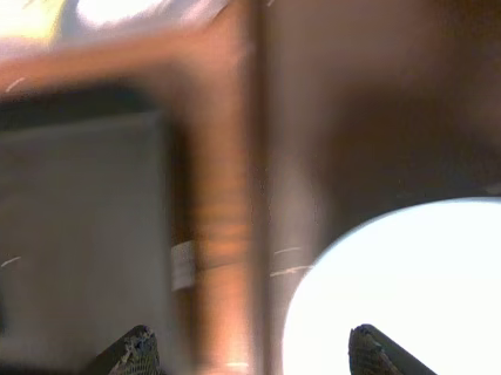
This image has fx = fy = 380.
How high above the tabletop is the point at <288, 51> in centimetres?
0.0 centimetres
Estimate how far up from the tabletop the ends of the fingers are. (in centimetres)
10.1 centimetres
